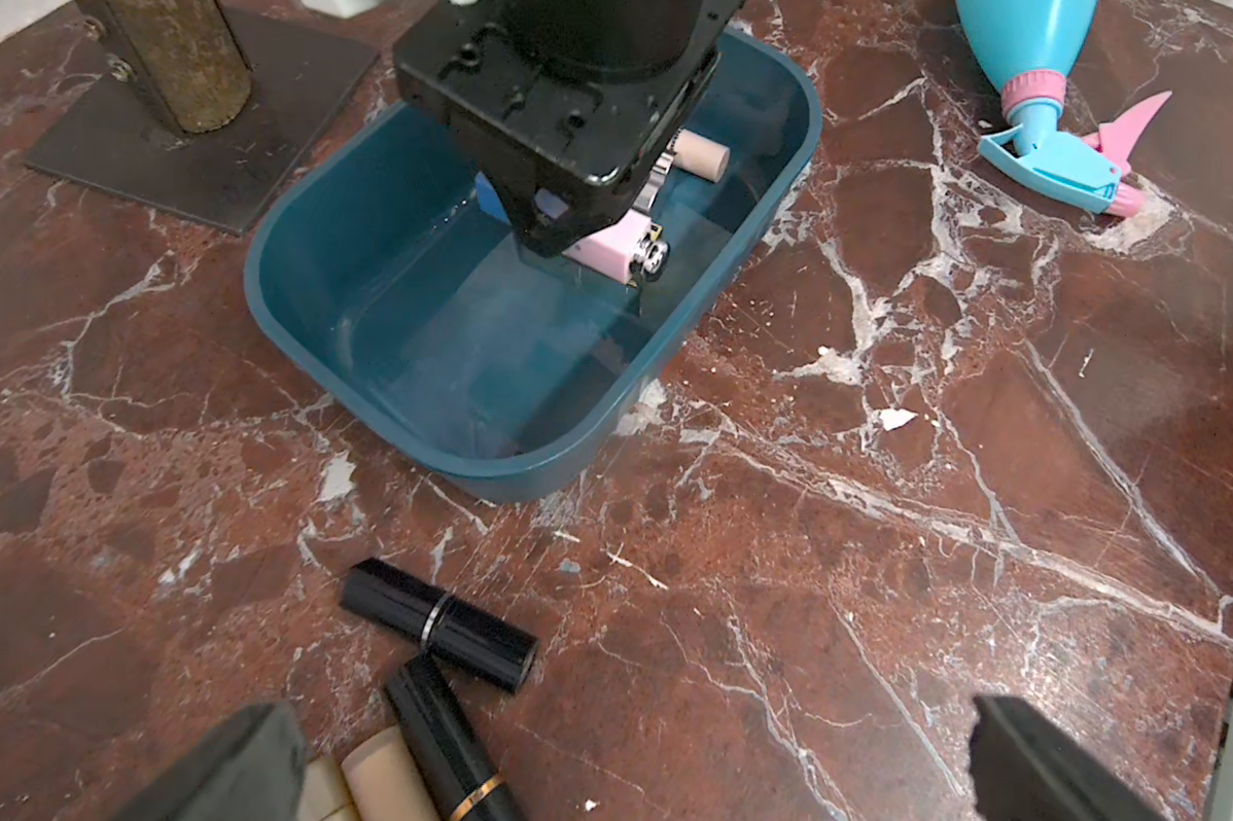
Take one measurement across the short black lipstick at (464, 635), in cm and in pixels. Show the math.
True span ≈ 7.8 cm
Edges: (346, 576), (532, 670)
Span in pixels = sqrt((532 - 346)^2 + (670 - 576)^2) = 208 px
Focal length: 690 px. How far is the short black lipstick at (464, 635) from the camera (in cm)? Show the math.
Distance = focal length * true span / span in pixels = 690 * 7.8 / 208 = 25.9 cm
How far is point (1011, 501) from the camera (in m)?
0.297
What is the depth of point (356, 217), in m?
0.315
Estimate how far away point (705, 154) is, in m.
0.364
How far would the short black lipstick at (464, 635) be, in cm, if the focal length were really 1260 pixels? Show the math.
Distance = focal length * true span / span in pixels = 1260 * 7.8 / 208 = 47.2 cm
